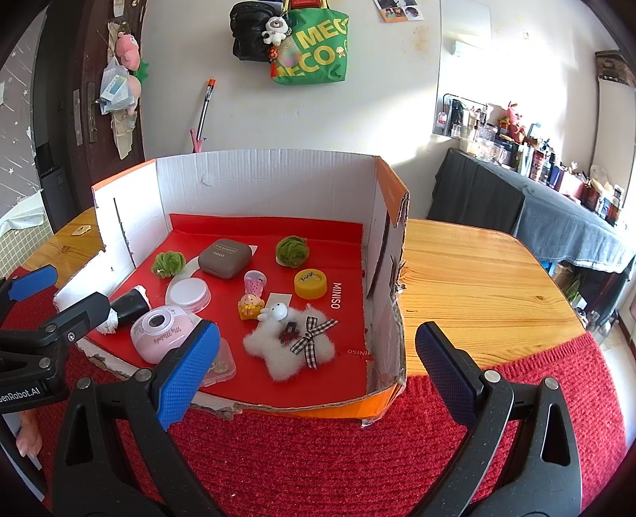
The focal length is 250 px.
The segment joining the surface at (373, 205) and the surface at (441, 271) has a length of 10 centimetres.
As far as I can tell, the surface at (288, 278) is 21 centimetres from the camera.
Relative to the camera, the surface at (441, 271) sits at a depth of 23 centimetres.
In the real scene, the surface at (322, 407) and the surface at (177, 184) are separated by 27 centimetres, point to point.
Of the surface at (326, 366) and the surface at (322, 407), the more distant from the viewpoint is the surface at (326, 366).
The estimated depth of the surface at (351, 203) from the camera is 25 centimetres.
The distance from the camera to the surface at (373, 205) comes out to 24 centimetres.
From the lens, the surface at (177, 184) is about 24 centimetres away.
